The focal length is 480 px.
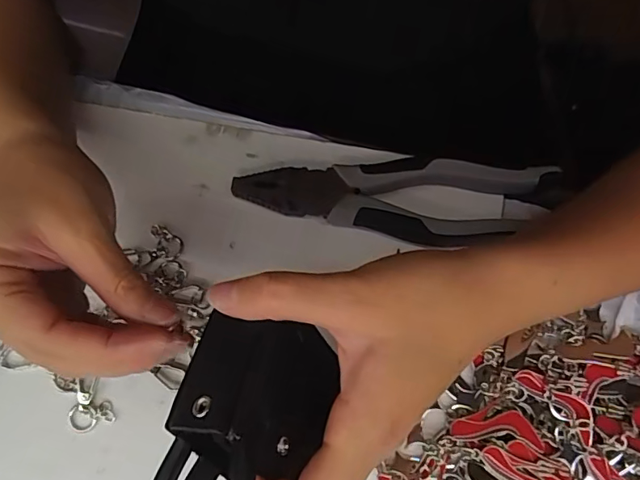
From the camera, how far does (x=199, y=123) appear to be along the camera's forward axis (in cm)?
32.1

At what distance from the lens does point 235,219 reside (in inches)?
11.91

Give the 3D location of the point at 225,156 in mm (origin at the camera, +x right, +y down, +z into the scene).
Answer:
(-62, -55, 314)

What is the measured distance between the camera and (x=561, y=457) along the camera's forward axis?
0.251 metres

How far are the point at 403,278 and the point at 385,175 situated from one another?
12.4 cm

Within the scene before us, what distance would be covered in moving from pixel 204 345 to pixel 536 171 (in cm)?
21.6

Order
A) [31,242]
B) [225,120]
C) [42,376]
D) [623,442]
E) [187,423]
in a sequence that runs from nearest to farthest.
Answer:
[187,423] < [31,242] < [623,442] < [42,376] < [225,120]

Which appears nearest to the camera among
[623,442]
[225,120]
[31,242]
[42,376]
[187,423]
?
[187,423]

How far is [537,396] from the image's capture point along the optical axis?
259 millimetres

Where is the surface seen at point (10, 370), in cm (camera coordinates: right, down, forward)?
(-17.8, 7.5, 27.4)

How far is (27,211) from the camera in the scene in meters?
0.191

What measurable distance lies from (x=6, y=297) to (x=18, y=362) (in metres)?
0.125

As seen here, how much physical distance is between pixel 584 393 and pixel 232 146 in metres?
0.255

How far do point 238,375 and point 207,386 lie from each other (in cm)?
1.3

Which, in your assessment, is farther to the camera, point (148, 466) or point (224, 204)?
point (224, 204)

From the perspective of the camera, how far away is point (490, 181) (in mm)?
295

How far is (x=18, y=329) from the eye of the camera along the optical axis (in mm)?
179

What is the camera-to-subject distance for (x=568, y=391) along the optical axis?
259 millimetres

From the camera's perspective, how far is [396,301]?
17.7cm

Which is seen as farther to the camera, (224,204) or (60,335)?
(224,204)

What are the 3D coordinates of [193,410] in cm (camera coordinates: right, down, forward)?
(-4.6, 6.1, 17.3)

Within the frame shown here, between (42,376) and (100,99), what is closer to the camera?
(42,376)

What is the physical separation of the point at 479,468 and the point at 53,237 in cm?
23.1
